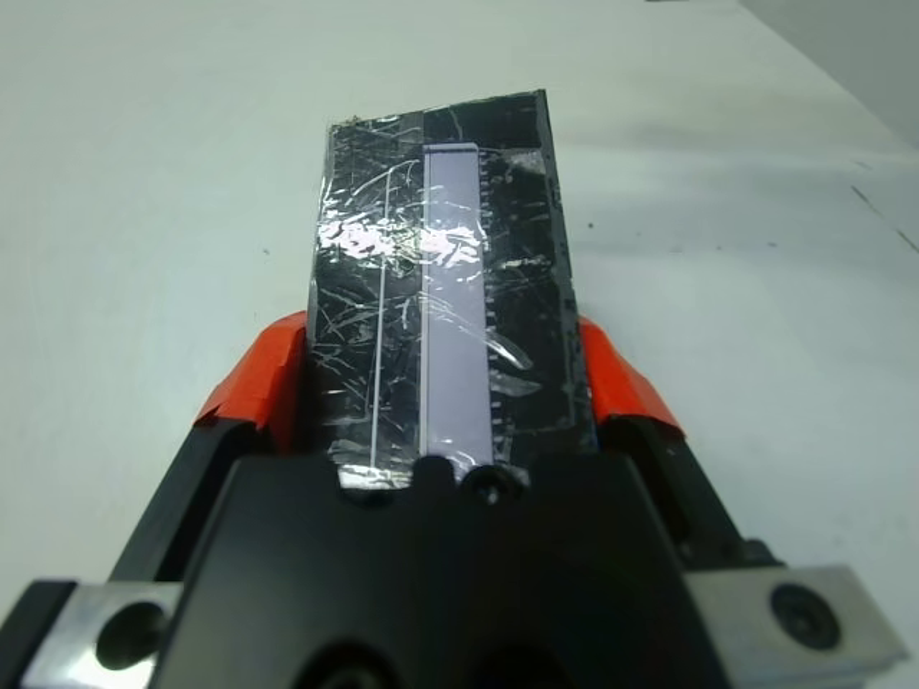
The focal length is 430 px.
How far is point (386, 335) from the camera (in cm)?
10.5
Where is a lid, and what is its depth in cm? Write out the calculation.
Location: (447, 323)
Endpoints: (309, 313), (569, 274)
Apparent span = sqrt((569 - 309)^2 + (313 - 274)^2) = 263 px
Actual span ≈ 6.6 cm
Depth = focal length * actual span / apparent span = 430 * 6.6 / 263 = 10.8 cm
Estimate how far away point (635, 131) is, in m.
0.222
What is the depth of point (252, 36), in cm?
29.9
